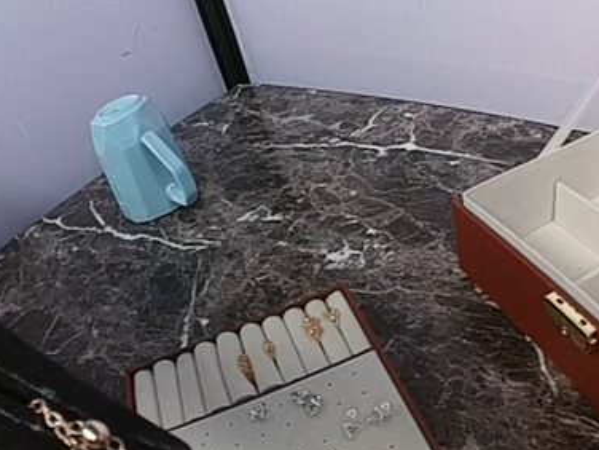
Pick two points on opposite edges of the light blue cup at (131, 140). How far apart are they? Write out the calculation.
Real size ≈ 12.3 cm
Endpoints: (113, 100), (166, 213)
Size in pixels = √((166 - 113)² + (213 - 100)²) = 125 px
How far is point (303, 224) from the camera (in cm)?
45.6
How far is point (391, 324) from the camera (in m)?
0.346
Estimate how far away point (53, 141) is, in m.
0.645
